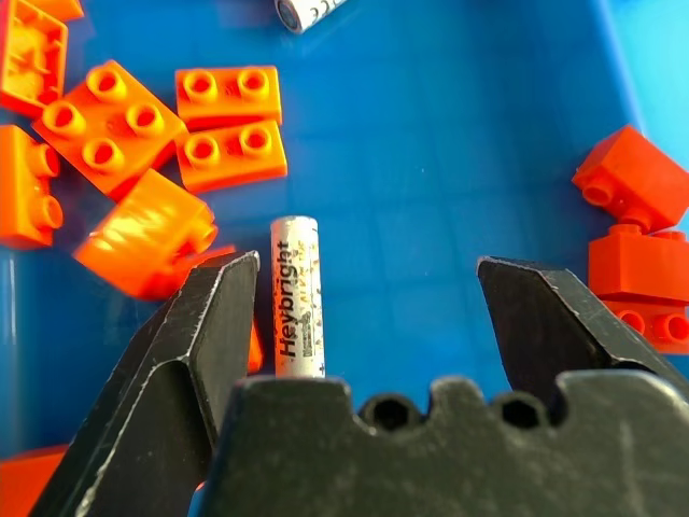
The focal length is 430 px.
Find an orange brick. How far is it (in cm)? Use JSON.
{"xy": [111, 128], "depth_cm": 11.8}
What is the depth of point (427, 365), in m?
0.124
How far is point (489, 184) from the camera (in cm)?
14.0
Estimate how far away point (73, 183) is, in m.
0.123
